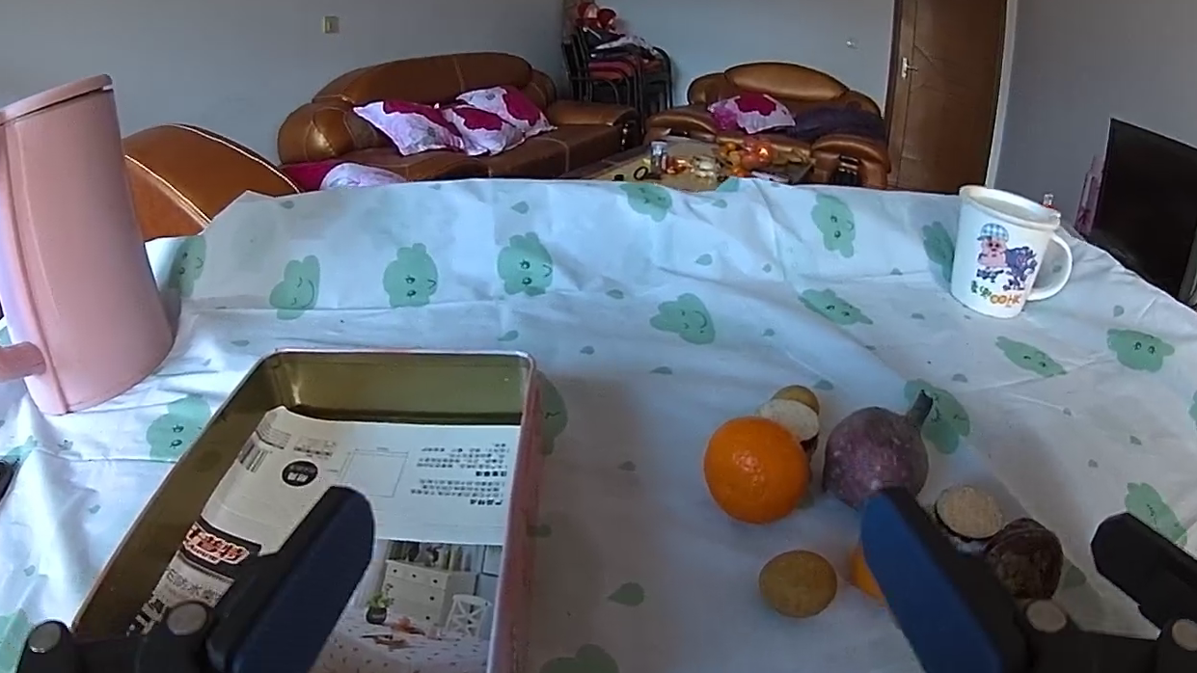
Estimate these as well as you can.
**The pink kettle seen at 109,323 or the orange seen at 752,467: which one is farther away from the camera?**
pink kettle

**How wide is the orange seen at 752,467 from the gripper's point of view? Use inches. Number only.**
1.7

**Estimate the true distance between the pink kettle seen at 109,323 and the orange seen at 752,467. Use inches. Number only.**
16.1

